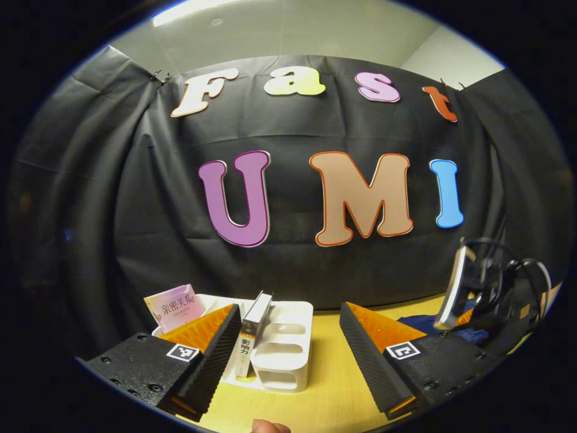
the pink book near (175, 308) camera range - 0.36 m
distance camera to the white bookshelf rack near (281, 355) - 0.28 m
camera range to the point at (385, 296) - 0.57 m
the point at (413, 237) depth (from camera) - 0.54 m
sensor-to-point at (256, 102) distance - 0.59 m
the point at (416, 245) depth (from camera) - 0.54 m
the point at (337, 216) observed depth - 0.55 m
